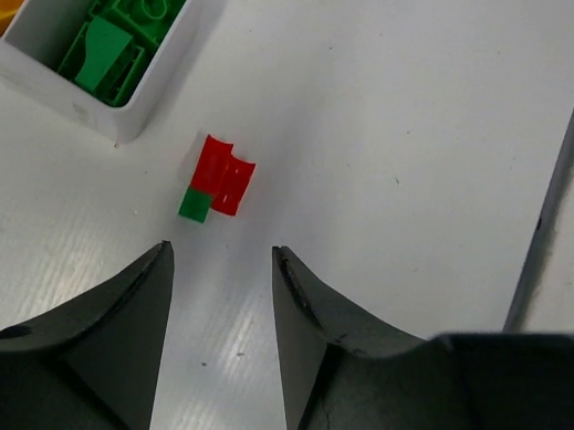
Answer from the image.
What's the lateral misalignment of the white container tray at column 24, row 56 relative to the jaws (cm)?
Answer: Left: 7.3 cm.
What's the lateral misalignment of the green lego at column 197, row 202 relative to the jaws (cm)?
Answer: Left: 1.8 cm.
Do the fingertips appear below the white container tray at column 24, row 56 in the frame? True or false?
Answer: True.
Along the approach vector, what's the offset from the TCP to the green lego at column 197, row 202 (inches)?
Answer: 2.9 in.
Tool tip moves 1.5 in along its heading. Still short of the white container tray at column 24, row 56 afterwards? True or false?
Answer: True.
